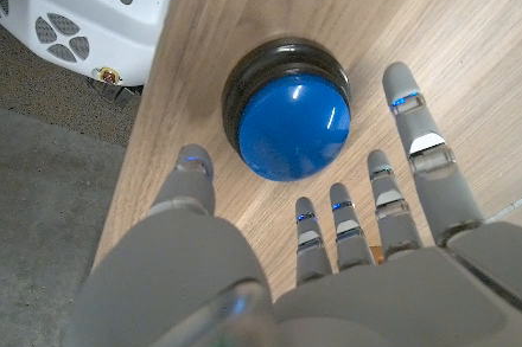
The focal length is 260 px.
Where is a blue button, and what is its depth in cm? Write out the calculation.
Location: (295, 115)
Opposite edges: (239, 127), (348, 127)
Size in pixels = 348 − 239 = 109 px
Real size ≈ 6.6 cm
Depth = focal length × real size / size in pixels = 260 × 6.6 / 109 = 15.7 cm
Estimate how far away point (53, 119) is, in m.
1.05
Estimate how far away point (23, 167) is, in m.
0.90
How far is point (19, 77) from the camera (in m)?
0.93
